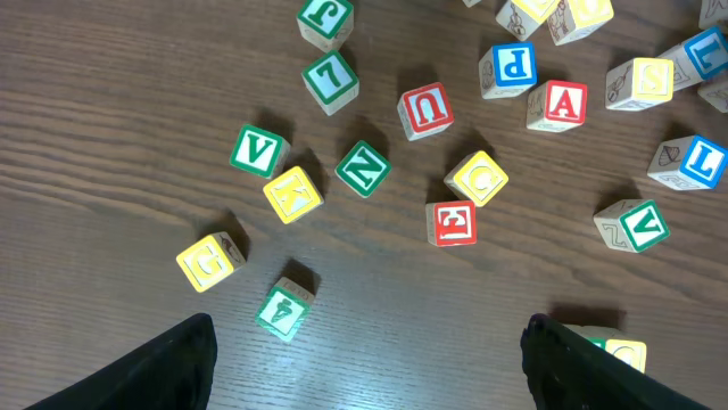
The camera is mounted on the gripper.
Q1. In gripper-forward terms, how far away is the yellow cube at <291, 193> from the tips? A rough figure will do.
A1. Estimated 16 centimeters.

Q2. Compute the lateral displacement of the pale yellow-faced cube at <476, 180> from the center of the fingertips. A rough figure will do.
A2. Should be 8 centimeters right.

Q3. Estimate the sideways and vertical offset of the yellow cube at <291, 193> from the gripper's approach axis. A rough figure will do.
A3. Shift 5 centimeters left and 3 centimeters down.

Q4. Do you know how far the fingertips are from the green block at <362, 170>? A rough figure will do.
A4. Roughly 17 centimeters.

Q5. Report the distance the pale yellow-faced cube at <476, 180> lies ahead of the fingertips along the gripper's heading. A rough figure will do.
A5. About 17 centimeters along the axis.

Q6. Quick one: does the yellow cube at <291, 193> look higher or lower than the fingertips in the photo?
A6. In the photo, the yellow cube at <291, 193> appears higher than the fingertips.

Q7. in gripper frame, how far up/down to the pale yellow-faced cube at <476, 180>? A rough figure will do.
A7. Shift 3 centimeters down.

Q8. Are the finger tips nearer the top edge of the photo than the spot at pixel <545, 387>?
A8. Yes.

